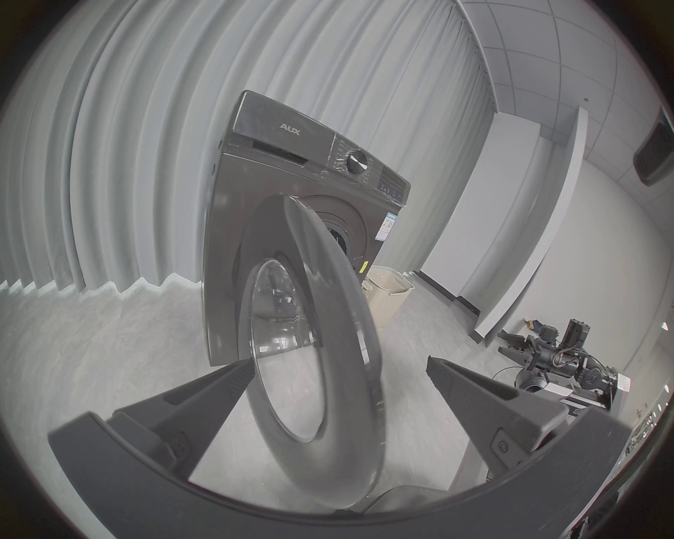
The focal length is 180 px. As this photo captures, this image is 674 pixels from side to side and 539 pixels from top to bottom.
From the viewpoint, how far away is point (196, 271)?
81.6 cm

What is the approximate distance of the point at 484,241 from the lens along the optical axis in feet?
6.69

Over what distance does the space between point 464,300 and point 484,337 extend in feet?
3.08

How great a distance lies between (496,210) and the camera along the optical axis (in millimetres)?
1881

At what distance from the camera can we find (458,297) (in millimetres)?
2418

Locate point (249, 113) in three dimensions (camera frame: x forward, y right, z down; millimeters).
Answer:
(241, -152, -273)

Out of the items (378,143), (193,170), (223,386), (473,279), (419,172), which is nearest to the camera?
(223,386)

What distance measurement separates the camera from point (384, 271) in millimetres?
1271

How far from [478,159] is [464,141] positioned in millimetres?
712

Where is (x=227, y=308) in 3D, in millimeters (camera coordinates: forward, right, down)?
(458, -301, 111)

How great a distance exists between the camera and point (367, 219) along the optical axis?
0.57 m

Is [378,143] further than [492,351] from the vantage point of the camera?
No

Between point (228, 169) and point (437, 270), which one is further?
point (437, 270)

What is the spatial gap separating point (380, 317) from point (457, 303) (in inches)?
77.49

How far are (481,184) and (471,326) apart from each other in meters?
1.90

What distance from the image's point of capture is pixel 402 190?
1.896ft

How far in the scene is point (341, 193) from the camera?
1.485 ft

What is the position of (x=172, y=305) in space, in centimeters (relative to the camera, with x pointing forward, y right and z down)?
(68.4, -78.2, 17.5)

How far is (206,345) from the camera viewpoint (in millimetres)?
499

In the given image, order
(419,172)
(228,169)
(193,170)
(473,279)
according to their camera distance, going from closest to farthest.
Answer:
(228,169), (193,170), (419,172), (473,279)

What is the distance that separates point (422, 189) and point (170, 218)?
6.197ft

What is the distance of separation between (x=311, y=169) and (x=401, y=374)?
1056 mm

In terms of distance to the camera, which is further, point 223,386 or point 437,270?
point 437,270
